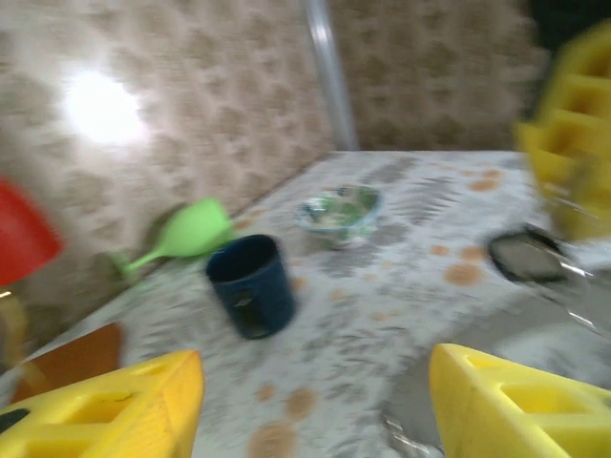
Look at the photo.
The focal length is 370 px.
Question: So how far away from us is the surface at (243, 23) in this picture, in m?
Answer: 0.697 m

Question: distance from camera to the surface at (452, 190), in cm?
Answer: 57.8 cm

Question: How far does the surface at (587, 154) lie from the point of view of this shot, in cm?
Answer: 11.0 cm

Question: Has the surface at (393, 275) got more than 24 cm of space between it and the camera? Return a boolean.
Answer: true

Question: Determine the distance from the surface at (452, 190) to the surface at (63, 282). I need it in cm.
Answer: 59.8 cm

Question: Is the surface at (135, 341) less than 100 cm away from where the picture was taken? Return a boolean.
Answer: true

